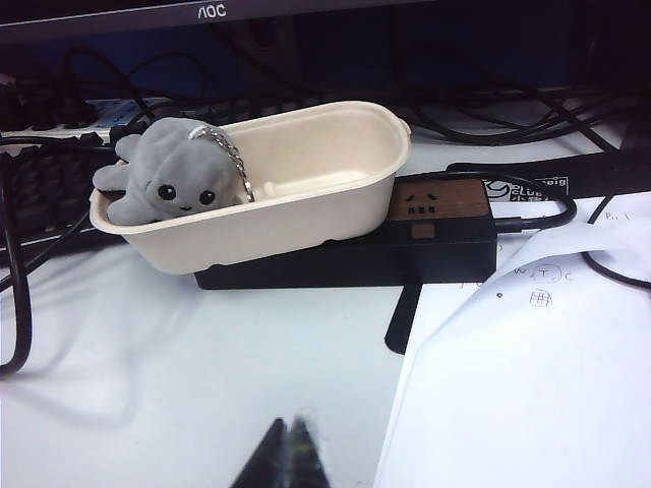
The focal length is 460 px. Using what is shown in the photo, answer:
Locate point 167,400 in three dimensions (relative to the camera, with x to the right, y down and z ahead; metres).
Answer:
(-0.088, 0.085, 0.250)

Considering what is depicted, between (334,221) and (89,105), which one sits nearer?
(334,221)

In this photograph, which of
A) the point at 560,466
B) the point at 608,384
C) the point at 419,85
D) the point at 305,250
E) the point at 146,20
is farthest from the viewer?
the point at 419,85

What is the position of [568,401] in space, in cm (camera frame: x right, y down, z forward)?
(11.0, 7.3, 21.5)

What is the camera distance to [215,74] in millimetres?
539

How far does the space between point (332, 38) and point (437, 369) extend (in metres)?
0.380

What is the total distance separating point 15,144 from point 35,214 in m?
0.145

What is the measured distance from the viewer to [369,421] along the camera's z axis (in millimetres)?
223

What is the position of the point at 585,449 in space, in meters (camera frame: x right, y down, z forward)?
(0.108, 0.088, 0.197)

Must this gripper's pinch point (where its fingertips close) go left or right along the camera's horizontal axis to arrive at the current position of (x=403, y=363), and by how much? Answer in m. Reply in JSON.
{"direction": "right", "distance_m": 0.047}

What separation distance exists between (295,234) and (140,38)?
39.7cm

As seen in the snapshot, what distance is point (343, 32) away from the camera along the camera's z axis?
0.483 m

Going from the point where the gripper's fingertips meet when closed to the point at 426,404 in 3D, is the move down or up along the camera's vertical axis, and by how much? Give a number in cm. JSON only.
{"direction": "down", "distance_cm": 4.1}

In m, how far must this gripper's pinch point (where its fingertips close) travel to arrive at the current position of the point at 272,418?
0.147

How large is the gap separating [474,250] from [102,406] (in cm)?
22.6

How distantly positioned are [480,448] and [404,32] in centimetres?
41.7

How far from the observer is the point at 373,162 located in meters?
0.317

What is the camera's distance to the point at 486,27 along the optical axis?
46.6 centimetres

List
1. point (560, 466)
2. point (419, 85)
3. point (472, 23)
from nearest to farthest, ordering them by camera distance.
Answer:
point (560, 466)
point (472, 23)
point (419, 85)

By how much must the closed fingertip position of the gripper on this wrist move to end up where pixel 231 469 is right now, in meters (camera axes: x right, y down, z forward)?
(-0.037, 0.068, 0.119)

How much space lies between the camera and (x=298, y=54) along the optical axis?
0.456 meters

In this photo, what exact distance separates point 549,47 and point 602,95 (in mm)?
72

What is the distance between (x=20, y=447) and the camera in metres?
0.238

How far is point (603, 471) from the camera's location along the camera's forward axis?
0.189 metres

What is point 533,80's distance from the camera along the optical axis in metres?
0.492

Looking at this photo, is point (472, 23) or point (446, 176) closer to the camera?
point (446, 176)

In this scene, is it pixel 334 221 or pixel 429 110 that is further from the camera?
pixel 429 110
